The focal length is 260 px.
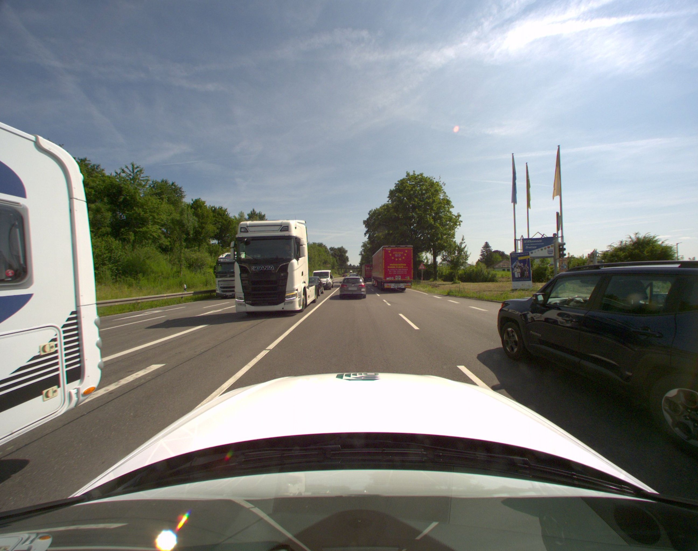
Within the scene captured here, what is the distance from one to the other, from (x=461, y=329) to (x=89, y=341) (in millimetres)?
7279

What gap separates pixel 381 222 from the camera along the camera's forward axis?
3938 centimetres

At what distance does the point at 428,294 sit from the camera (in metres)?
19.8

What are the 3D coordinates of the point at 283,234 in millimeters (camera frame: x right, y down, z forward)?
(-2666, -1485, 9872)

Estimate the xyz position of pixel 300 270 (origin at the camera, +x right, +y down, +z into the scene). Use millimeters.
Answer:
(-2157, -123, 10530)

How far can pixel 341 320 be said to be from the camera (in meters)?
8.85

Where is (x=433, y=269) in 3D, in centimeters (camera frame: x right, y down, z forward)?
(1465, -82, 4790)

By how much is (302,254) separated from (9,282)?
8.48 metres

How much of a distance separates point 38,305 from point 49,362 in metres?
0.44

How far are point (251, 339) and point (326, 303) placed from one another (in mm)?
7811

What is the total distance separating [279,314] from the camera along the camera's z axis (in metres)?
10.5

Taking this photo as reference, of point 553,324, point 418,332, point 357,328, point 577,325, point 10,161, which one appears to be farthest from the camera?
point 357,328

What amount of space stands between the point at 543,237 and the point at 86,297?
26084mm

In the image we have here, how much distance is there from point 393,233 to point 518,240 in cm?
2041

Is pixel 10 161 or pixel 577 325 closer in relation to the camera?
pixel 10 161

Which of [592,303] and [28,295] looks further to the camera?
[592,303]

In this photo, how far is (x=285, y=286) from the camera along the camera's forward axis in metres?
9.78

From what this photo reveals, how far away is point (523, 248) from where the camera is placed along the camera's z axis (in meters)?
21.7

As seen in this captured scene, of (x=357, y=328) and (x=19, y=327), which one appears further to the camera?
(x=357, y=328)

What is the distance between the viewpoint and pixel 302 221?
39.1 feet

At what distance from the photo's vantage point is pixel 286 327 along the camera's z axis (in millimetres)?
7724

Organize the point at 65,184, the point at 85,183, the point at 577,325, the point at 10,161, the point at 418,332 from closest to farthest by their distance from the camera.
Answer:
1. the point at 10,161
2. the point at 65,184
3. the point at 85,183
4. the point at 577,325
5. the point at 418,332

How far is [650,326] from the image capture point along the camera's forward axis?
2460mm
